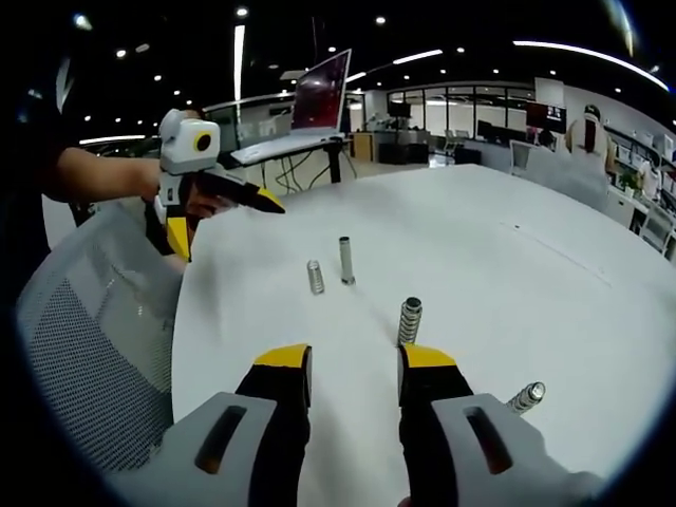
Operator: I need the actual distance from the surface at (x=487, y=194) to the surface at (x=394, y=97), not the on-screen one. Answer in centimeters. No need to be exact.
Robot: 629 cm
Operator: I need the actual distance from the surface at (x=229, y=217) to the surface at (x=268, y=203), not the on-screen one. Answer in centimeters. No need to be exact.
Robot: 31 cm
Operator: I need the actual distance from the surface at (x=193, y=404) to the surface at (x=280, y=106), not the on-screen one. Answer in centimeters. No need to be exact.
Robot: 625 cm
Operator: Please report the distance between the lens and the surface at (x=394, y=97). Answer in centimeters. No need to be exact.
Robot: 518 cm
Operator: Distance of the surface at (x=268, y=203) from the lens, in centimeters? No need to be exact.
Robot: 27 cm
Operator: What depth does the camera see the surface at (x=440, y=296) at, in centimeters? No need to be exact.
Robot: 23 cm
